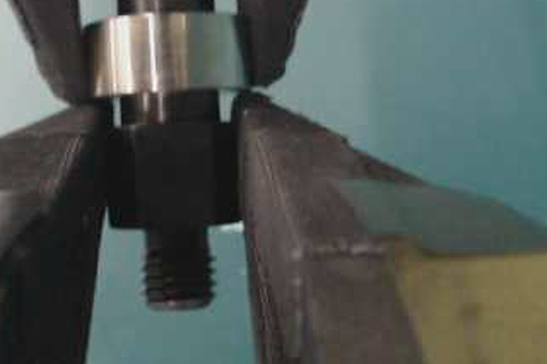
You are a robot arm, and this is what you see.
* **the thick shiny grey metal washer measured width:** 0.011 meters.
* **depth of the thick shiny grey metal washer:** 0.155 meters.
* **object length the thick shiny grey metal washer:** 0.022 meters.
